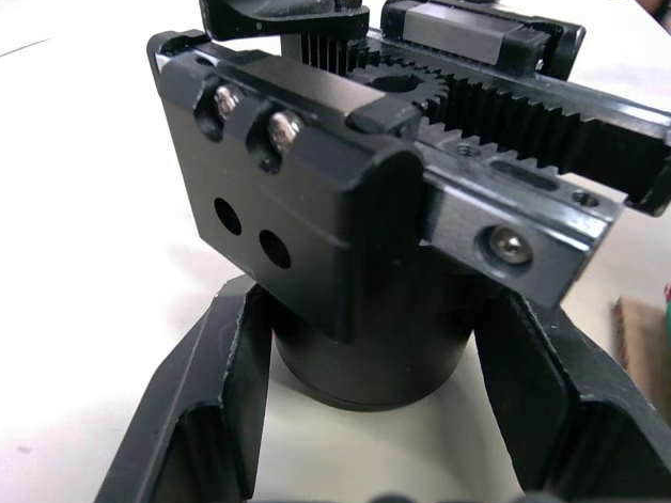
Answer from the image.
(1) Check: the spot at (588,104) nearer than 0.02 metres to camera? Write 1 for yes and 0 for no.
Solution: 0
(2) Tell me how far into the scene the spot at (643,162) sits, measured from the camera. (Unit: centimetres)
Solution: I'd estimate 5.6 centimetres.
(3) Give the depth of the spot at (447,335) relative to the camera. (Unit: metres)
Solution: It's about 0.074 metres away.
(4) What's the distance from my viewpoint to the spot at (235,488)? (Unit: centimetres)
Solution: It's about 6.4 centimetres away.
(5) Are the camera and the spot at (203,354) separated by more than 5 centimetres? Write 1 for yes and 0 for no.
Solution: 1
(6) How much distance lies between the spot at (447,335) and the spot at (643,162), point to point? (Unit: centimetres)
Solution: That's roughly 3.9 centimetres.
